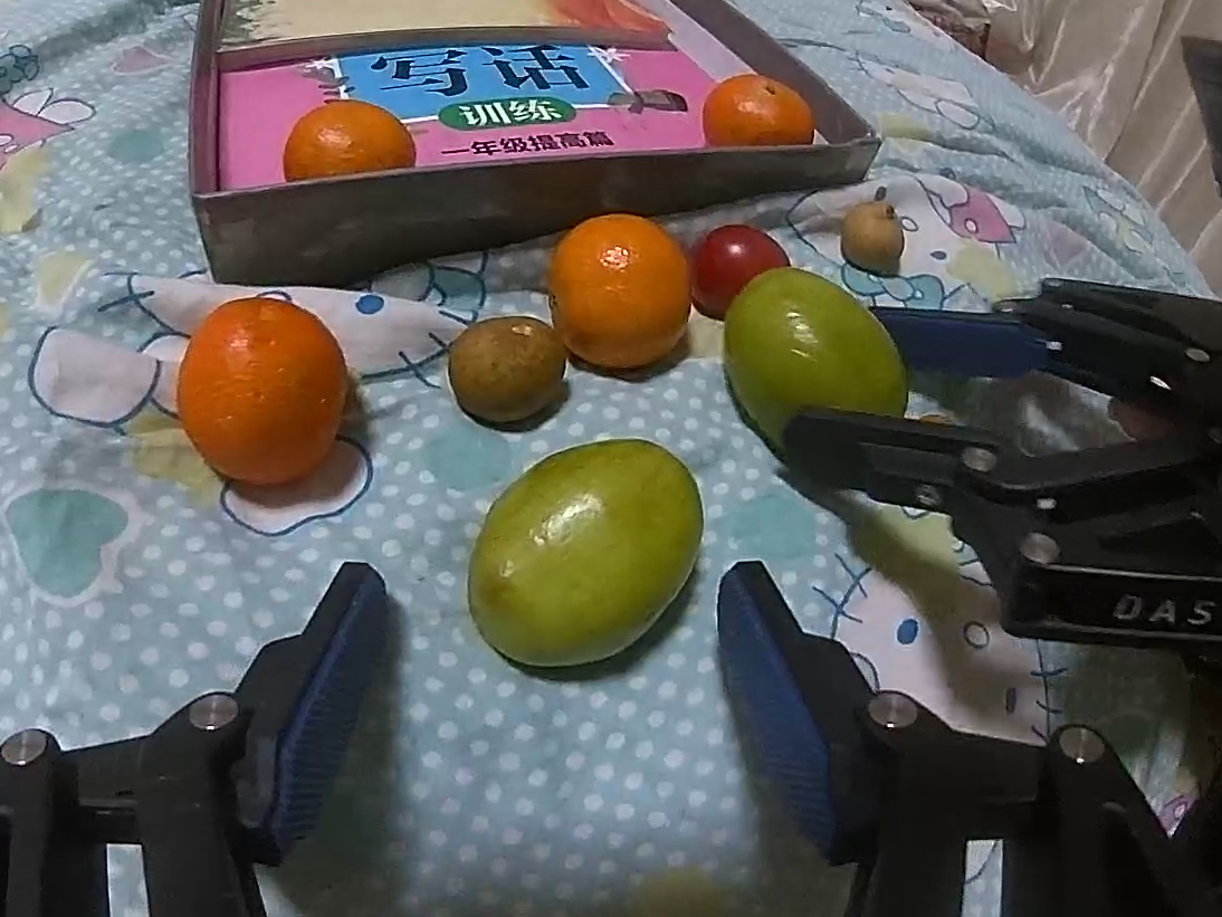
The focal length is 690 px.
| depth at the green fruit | 12 centimetres |
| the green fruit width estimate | 5 centimetres |
